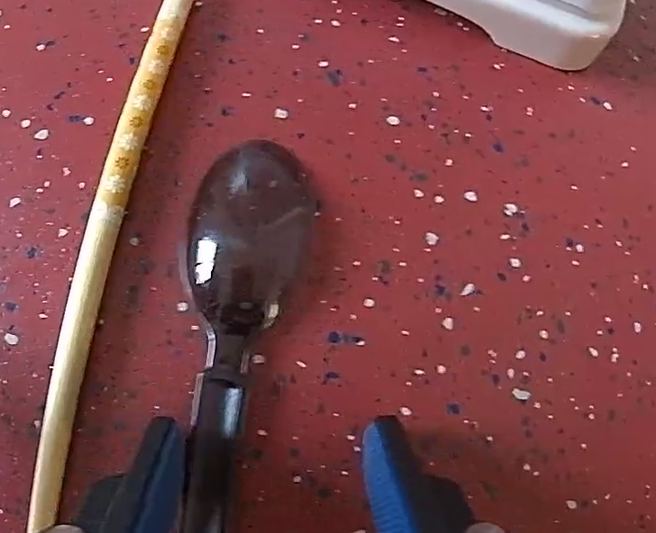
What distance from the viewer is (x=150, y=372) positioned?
0.419 ft

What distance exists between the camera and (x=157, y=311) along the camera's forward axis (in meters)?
0.13

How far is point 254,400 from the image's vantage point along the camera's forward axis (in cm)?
12.9

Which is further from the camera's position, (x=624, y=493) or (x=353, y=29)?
(x=353, y=29)

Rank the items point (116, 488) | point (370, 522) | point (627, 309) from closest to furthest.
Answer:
point (116, 488)
point (370, 522)
point (627, 309)

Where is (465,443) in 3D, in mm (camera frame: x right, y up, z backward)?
(35, -43, -129)

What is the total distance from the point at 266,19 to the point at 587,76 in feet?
0.36

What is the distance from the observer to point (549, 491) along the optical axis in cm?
12.8

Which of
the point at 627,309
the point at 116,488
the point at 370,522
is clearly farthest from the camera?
the point at 627,309

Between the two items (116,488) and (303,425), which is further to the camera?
(303,425)

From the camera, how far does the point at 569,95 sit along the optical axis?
0.16m

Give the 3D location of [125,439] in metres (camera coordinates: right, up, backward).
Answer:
(-0.048, -0.042, -0.122)

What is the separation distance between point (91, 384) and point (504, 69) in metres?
0.15

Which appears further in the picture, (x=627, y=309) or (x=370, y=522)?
(x=627, y=309)

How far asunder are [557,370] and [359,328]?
0.179 ft

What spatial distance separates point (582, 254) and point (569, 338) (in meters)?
0.03

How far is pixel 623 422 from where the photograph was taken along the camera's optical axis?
136mm

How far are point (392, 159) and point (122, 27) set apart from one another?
93 millimetres

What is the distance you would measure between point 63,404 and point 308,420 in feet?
0.20

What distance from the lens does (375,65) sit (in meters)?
0.16

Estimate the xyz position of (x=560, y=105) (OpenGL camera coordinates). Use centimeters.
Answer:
(7.4, 5.1, -16.0)

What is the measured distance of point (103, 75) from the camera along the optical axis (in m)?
0.15

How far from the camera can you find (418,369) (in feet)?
0.44
